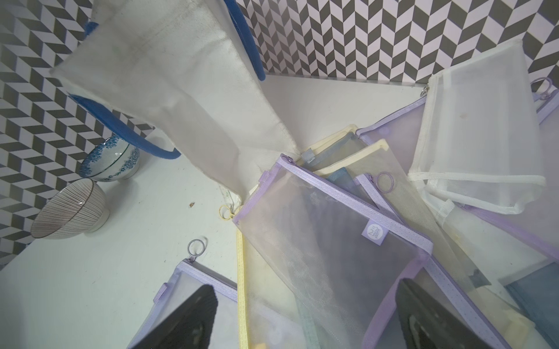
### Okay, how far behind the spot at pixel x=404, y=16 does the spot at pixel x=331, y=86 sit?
4.4 inches

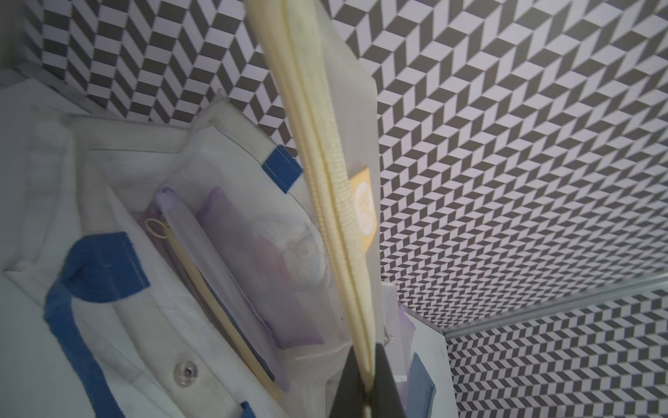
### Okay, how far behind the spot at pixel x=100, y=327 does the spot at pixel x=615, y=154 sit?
9.7 inches

